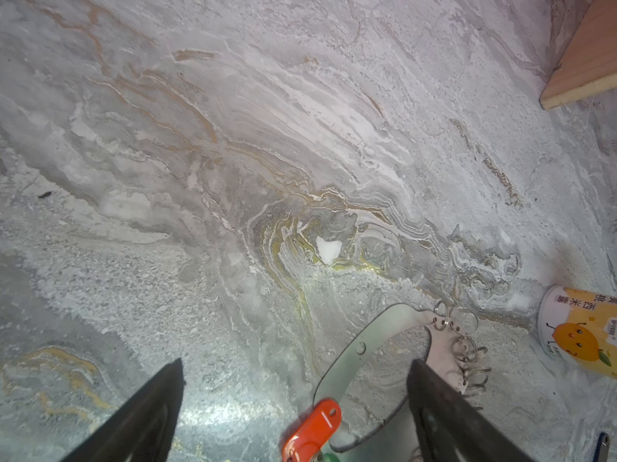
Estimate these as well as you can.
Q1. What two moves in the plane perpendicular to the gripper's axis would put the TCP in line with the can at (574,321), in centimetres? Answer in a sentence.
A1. It's 27.2 centimetres to the right and 10.1 centimetres down in the gripper's frame.

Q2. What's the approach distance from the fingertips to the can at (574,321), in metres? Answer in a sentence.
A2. In the gripper's forward direction, the gap from the tips to the can at (574,321) measures 0.121 metres.

